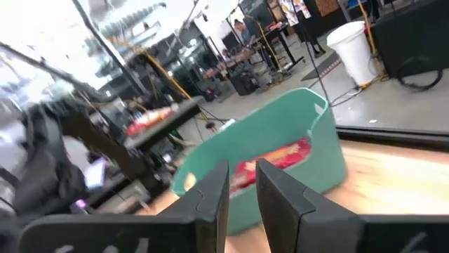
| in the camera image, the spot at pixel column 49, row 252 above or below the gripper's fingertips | Below. |
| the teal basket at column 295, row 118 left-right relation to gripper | Right. |
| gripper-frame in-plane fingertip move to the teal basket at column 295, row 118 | Right 134 mm, down 89 mm. |
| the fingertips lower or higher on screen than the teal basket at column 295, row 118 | Lower. |
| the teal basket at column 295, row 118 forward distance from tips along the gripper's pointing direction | 338 mm. |
